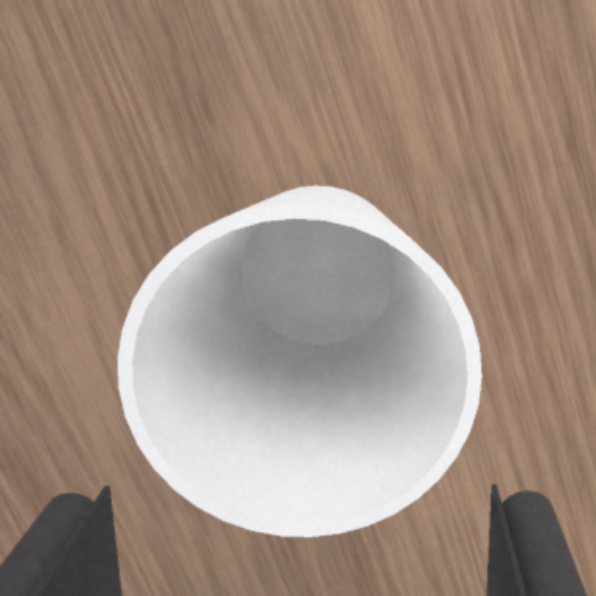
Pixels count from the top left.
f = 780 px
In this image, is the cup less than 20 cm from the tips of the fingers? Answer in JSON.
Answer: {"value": true}
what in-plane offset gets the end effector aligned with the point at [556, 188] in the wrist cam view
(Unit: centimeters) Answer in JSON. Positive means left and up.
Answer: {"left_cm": -6.5, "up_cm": 2.1}
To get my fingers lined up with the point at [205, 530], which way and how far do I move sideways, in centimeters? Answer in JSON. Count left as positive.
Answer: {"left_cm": 5.4}
